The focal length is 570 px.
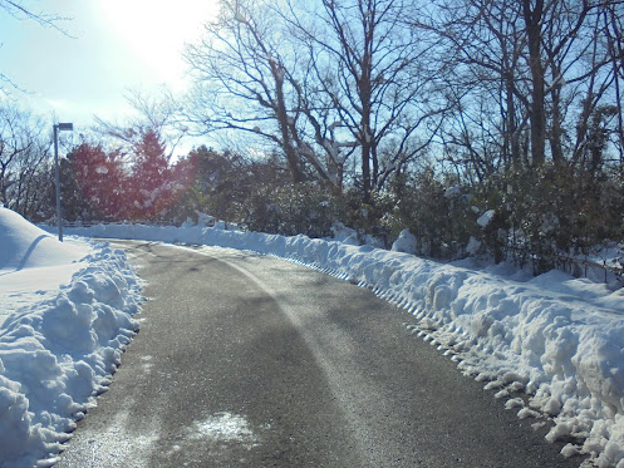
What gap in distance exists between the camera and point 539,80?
1544 cm

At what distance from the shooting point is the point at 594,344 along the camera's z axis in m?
4.46

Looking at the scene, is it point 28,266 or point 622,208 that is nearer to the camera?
point 622,208

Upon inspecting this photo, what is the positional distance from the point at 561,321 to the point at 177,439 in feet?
12.2

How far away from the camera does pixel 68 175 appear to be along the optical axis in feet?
160

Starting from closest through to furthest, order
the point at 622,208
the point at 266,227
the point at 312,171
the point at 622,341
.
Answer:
the point at 622,341 < the point at 622,208 < the point at 266,227 < the point at 312,171

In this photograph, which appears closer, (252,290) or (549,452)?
(549,452)

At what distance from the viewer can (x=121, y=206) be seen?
48392 millimetres

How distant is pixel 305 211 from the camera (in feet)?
76.6

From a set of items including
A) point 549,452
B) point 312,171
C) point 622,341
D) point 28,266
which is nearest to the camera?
point 549,452

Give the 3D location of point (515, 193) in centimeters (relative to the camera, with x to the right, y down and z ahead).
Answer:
(406, -80, 1126)

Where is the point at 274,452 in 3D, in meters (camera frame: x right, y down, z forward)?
(-0.26, 1.52, 3.91)

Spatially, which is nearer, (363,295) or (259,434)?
(259,434)

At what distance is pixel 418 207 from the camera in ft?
47.2

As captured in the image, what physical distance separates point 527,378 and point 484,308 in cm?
197

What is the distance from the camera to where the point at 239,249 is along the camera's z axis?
2257cm

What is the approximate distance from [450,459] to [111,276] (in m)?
7.62

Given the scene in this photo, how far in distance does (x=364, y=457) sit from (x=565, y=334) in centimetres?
237

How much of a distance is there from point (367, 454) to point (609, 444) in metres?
1.61

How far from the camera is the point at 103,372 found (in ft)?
18.8

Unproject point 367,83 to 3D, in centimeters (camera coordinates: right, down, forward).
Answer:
(276, -749, 2845)

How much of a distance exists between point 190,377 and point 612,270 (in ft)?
21.6

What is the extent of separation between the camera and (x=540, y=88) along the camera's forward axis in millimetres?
15605
